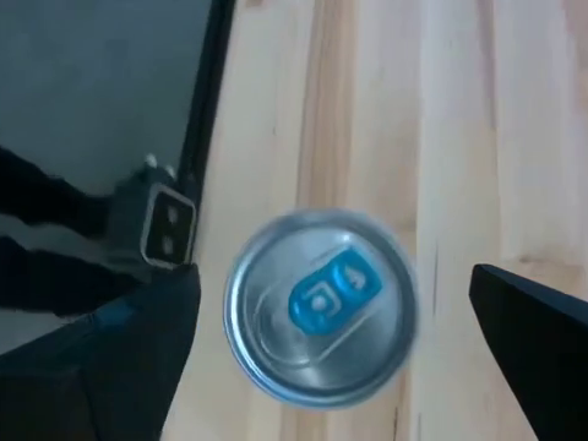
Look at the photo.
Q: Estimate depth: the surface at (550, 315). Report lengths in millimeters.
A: Roughly 76mm from the viewpoint.
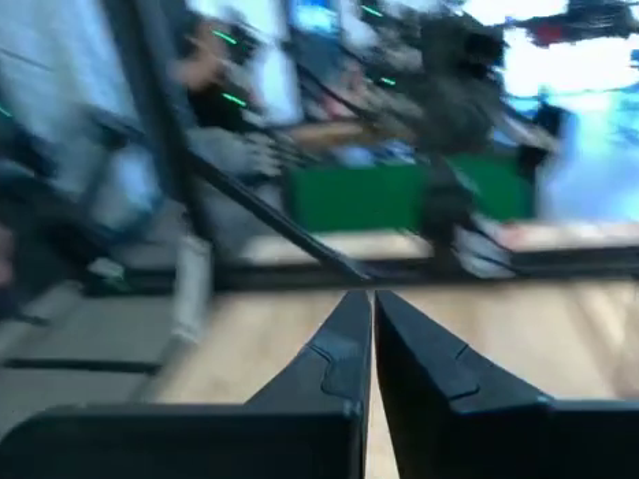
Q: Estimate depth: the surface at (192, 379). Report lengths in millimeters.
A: Roughly 581mm from the viewpoint.
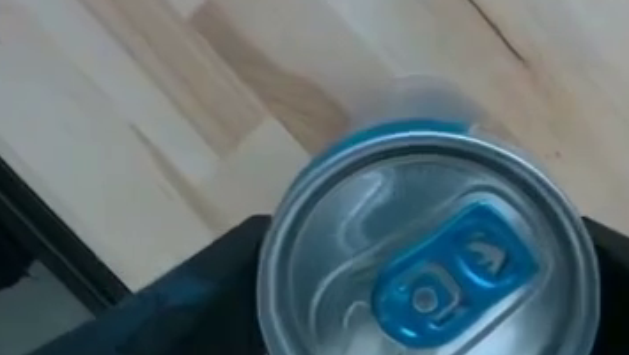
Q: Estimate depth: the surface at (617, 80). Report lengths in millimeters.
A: Roughly 197mm from the viewpoint.
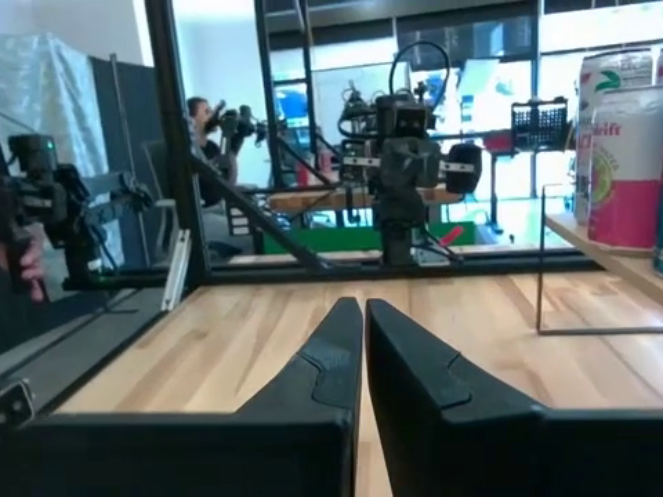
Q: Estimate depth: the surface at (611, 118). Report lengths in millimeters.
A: Roughly 324mm from the viewpoint.
